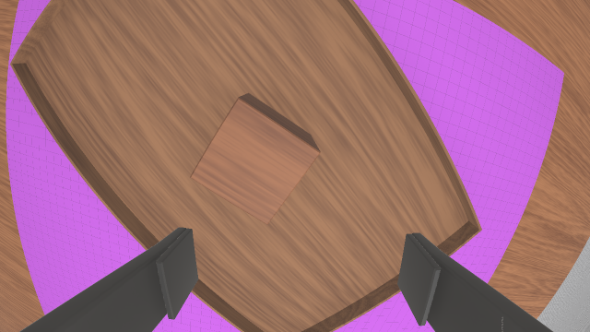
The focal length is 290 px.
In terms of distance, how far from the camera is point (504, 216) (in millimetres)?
199

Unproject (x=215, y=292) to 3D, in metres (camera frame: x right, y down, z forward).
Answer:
(-0.061, 0.096, 0.198)

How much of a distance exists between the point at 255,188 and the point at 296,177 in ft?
0.062

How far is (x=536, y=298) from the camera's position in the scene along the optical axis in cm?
24.4

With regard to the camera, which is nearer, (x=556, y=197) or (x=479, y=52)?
(x=479, y=52)

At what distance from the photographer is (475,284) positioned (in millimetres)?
64

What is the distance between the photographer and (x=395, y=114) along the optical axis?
0.545 ft

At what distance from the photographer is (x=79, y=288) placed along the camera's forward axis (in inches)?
7.83

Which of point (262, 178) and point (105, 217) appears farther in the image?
point (105, 217)

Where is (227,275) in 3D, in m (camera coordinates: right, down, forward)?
(-0.049, 0.079, 0.193)

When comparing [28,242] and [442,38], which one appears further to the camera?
[28,242]

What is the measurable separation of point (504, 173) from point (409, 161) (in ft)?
0.309

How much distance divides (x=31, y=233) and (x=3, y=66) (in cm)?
15.0

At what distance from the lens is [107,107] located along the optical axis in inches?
6.06

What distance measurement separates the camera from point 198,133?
6.42 inches

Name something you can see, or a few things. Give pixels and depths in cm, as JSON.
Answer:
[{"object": "block", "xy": [255, 158], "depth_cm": 12.5}, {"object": "tray", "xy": [173, 96], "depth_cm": 15.6}]

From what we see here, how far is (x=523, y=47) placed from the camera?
0.158 meters

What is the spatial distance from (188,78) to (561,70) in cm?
29.6
